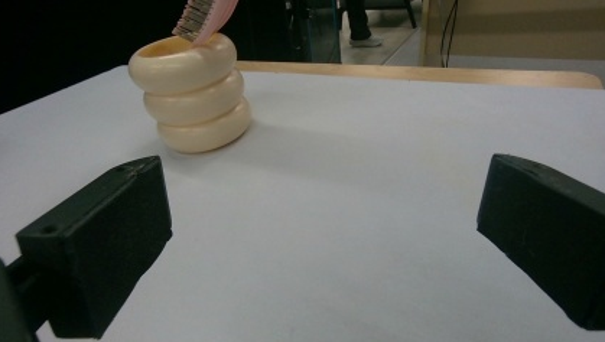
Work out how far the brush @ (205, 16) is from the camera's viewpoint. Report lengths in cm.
The camera is 26.4 centimetres from the brush @ (205, 16).
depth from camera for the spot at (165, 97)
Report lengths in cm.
29.0 centimetres, roughly.
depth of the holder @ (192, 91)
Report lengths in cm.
It's about 28.8 centimetres away.
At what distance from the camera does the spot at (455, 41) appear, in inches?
Close to 52.4 inches.
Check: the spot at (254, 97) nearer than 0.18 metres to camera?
no
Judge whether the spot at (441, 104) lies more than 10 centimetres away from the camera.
yes
